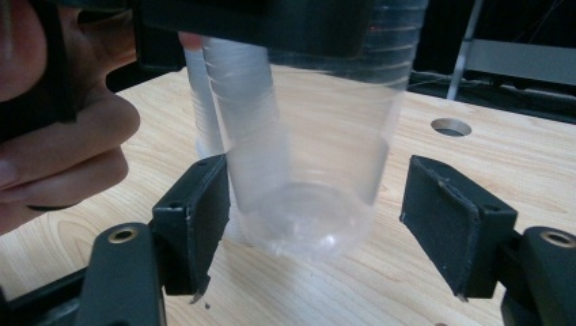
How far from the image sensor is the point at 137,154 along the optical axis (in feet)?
1.270

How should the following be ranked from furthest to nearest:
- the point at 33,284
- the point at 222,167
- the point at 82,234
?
the point at 82,234 > the point at 33,284 > the point at 222,167

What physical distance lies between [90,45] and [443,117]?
425mm

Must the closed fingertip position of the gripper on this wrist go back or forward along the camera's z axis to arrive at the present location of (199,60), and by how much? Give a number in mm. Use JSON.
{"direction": "forward", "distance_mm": 62}

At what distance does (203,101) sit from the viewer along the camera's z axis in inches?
7.51

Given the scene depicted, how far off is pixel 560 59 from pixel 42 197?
1.802 metres

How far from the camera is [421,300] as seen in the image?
8.32 inches

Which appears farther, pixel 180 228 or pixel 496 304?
pixel 496 304

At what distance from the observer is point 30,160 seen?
0.326 ft

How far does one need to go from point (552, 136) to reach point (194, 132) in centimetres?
46.8

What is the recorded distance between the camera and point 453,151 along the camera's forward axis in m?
0.353

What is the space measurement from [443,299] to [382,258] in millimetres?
50

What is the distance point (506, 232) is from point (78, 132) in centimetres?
13.4

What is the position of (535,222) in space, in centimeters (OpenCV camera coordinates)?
(22.2, 5.3, 26.1)

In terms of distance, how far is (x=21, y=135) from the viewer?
0.101m

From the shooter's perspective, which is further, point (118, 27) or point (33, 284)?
point (33, 284)

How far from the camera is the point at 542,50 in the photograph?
51.38 inches

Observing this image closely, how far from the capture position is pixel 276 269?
0.783ft

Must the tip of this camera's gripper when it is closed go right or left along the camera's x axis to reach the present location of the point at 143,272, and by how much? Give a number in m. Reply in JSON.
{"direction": "left", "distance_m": 0.037}

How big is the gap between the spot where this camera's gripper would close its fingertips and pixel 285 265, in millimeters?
151

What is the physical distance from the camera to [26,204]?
0.372 ft

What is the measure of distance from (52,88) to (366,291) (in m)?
0.220

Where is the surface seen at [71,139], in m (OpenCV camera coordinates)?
(-0.077, -0.008, 0.105)

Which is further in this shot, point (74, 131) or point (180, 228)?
point (74, 131)

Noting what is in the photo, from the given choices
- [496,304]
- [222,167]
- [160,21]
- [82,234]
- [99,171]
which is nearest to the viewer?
[160,21]

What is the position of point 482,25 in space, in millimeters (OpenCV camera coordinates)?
(1003, -706, 1504)

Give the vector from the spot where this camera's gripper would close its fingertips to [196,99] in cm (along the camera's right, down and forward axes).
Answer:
(-6.9, -4.8, 8.3)
